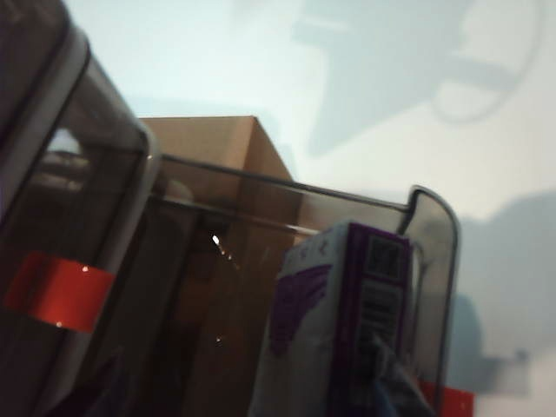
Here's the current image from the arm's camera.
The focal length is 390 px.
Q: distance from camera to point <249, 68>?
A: The camera is separated from point <249, 68> by 34.5 centimeters.
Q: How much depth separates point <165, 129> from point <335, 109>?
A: Compared with point <165, 129>, point <335, 109> is farther from the lens by 8.7 centimeters.
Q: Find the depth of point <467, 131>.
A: Looking through the camera, point <467, 131> is about 26.0 centimeters away.
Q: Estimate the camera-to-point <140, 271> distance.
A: Point <140, 271> has a depth from the camera of 16.9 centimeters.
